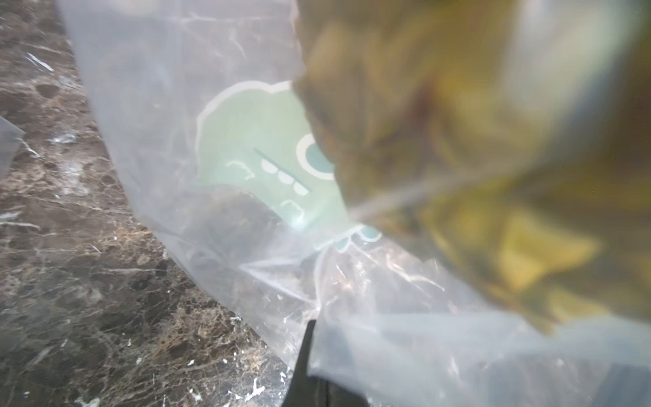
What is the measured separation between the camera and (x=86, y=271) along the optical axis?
17.3 cm

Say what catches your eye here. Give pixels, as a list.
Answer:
- bag [247, 158]

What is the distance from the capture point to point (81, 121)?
21.6 cm

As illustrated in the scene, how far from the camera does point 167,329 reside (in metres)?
0.176

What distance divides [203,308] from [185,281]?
0.027 metres

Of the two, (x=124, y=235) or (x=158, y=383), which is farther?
(x=124, y=235)

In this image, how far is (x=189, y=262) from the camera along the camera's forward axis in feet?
0.658

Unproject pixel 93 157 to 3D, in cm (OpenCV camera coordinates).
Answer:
(-20.9, -3.9, 20.7)

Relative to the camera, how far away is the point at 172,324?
7.02 inches

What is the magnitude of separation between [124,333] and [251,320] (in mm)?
89

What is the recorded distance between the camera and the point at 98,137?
0.216 meters

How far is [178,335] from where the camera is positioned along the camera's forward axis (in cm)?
17.7

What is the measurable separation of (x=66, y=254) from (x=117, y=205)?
0.153ft

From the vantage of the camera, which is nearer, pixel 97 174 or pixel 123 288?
pixel 123 288

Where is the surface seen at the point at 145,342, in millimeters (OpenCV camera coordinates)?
(-131, 96, 169)

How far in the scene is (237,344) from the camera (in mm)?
187

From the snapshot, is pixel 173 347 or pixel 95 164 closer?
pixel 173 347
